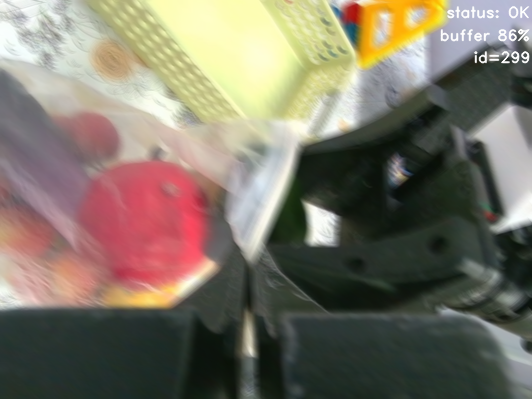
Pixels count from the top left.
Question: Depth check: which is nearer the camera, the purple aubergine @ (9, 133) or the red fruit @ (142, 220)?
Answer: the red fruit

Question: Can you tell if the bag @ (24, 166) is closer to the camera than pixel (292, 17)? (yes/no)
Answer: yes

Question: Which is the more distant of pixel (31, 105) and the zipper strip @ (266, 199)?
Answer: pixel (31, 105)

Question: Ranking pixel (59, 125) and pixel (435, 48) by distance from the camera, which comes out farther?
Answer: pixel (435, 48)

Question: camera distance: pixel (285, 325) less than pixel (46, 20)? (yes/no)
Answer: yes

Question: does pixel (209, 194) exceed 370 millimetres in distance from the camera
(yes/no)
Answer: no

